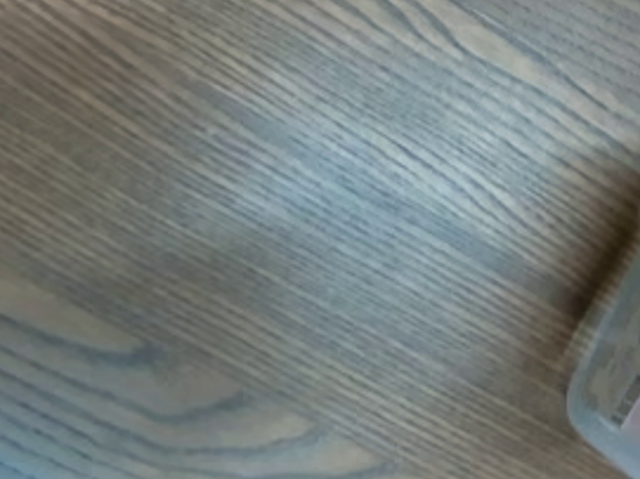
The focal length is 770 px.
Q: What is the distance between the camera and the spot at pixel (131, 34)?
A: 26.2 cm.
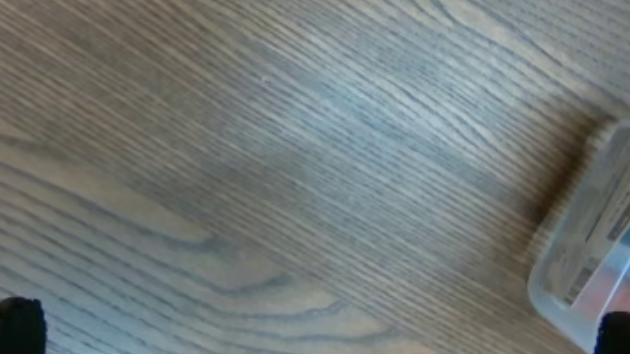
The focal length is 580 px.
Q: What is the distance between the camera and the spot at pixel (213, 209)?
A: 27.6 cm.
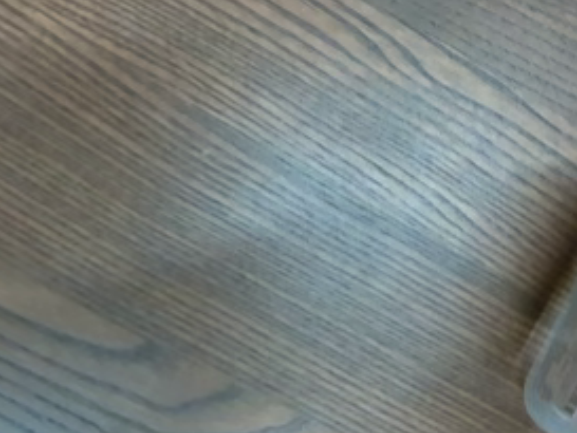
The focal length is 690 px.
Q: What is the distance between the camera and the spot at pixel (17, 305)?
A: 26.6 cm.
